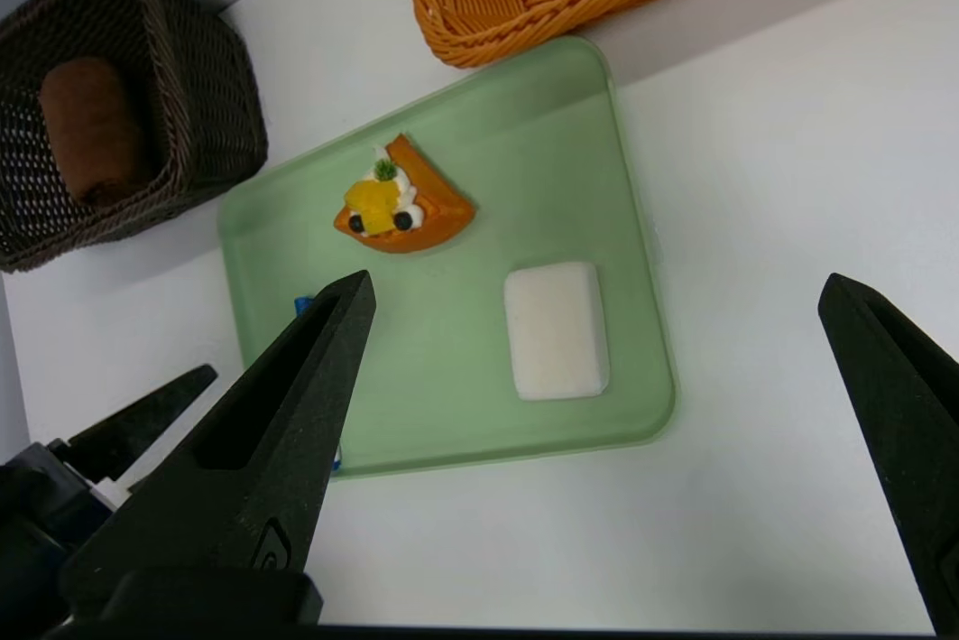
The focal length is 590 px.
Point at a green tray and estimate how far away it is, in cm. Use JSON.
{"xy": [517, 131], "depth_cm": 40.7}
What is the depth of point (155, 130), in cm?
56.1
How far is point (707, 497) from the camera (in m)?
0.361
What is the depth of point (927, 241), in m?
0.308
